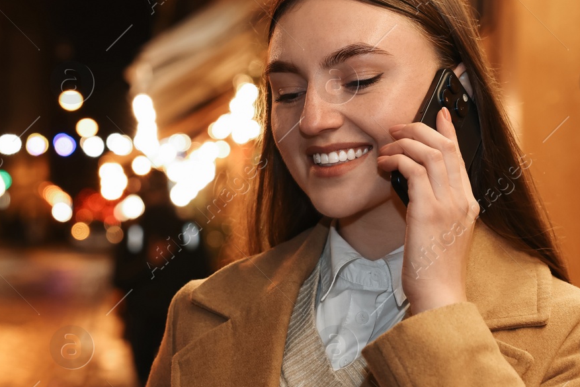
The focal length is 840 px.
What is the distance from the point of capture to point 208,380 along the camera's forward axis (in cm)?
173

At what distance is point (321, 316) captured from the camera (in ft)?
6.01

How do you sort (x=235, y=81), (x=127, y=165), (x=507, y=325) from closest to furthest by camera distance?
(x=507, y=325) → (x=235, y=81) → (x=127, y=165)

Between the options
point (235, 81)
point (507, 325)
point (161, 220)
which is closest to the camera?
point (507, 325)

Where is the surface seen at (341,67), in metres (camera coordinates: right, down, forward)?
(0.09, -0.23, 1.57)

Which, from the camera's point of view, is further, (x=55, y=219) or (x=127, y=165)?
(x=55, y=219)

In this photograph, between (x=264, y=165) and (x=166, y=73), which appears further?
(x=166, y=73)

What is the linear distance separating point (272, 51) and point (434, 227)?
54 cm

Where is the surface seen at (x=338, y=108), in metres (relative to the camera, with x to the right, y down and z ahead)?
(0.09, -0.16, 1.59)

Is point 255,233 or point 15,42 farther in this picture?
point 15,42

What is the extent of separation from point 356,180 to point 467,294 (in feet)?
0.95

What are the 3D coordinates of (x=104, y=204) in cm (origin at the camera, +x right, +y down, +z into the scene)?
(-1323, 75, 5927)

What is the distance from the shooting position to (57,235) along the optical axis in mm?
64609

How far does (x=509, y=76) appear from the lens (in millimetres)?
6210

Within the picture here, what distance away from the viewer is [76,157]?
75581 millimetres

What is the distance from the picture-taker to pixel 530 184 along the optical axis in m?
1.75

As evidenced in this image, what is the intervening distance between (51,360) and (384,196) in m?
10.7

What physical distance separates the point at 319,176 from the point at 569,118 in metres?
3.32

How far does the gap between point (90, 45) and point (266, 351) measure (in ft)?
83.9

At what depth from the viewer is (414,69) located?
159cm

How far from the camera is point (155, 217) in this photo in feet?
24.0

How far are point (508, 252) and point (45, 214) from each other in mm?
63887

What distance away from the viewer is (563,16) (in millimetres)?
4772
